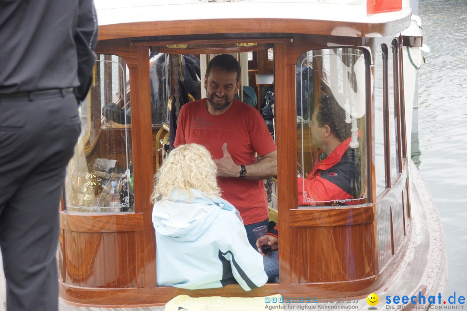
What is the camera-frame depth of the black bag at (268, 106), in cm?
1018.7
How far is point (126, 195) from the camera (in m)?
5.820
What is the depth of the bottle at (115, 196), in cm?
583.2
